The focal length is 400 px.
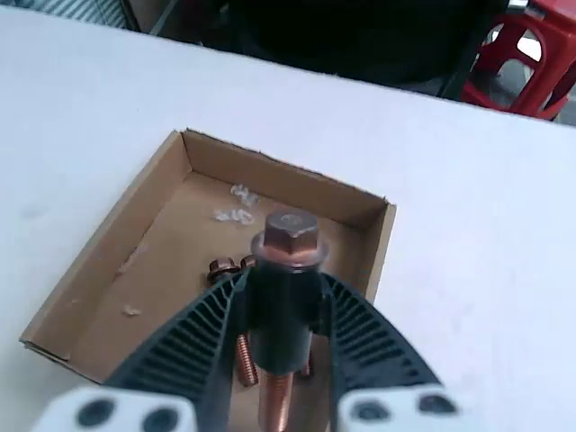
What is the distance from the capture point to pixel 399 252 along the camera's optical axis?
0.28 meters

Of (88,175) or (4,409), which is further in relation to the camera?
(88,175)

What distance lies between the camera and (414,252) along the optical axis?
28.3cm

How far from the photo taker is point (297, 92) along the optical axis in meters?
0.36

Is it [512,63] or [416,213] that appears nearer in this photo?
[416,213]

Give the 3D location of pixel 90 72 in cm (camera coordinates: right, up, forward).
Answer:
(-18.0, 12.6, 35.7)

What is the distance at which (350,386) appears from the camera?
3.18 inches

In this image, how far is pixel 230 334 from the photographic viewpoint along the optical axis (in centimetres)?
10.6

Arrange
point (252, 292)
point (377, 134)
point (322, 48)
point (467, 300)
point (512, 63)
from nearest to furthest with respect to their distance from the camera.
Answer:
point (252, 292)
point (467, 300)
point (377, 134)
point (322, 48)
point (512, 63)

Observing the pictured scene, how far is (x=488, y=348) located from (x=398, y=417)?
0.21m

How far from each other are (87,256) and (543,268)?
290 mm

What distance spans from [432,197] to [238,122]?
0.17 metres

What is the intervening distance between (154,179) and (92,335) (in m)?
0.10

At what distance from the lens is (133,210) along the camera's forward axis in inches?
9.73

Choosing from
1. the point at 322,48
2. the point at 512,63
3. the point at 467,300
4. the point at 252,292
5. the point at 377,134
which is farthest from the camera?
the point at 512,63

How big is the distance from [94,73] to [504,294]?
0.37m

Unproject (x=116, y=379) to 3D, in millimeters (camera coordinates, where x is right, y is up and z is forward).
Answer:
(-36, -33, 81)

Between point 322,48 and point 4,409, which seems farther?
point 322,48

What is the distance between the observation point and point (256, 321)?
0.407ft

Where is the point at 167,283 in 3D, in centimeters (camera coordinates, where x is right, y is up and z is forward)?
(-8.0, -4.2, 25.4)

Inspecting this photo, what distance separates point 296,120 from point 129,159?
0.14 metres

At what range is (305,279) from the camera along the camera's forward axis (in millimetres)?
114

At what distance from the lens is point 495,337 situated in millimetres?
254
